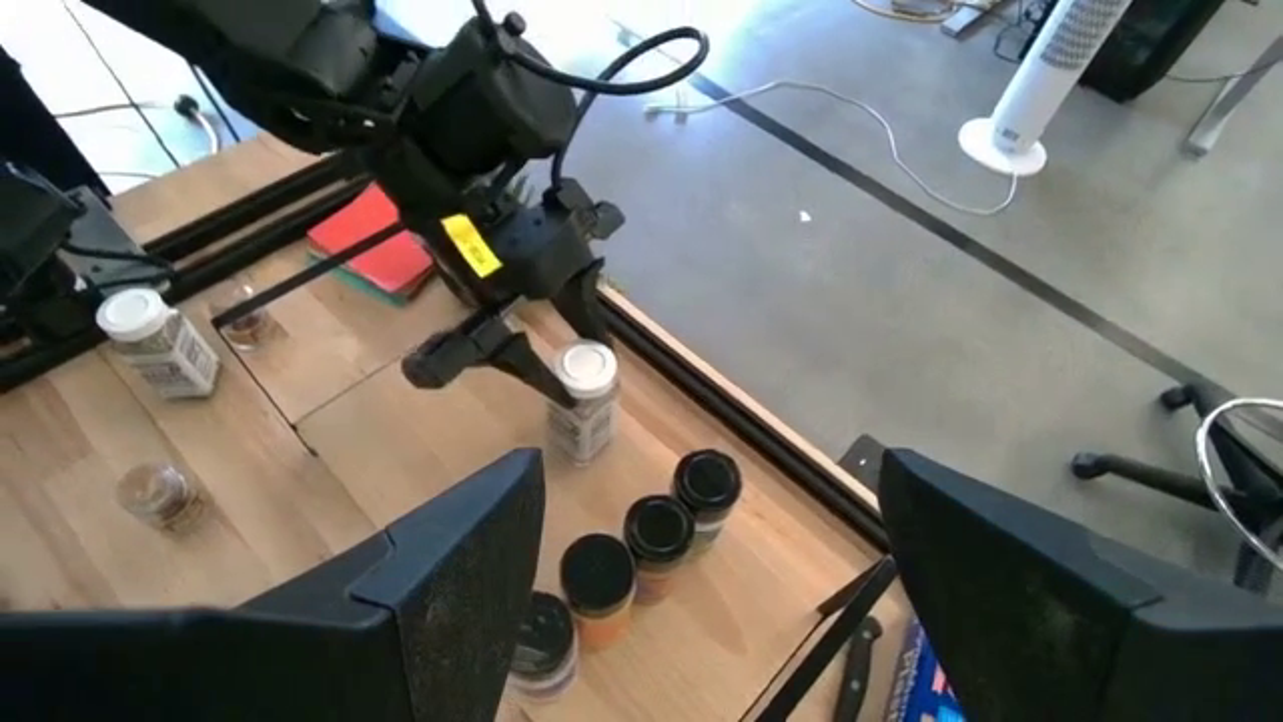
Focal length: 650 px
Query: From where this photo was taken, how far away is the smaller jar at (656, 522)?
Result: ~15.8 inches
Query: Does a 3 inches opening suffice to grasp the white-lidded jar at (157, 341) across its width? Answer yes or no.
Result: Yes
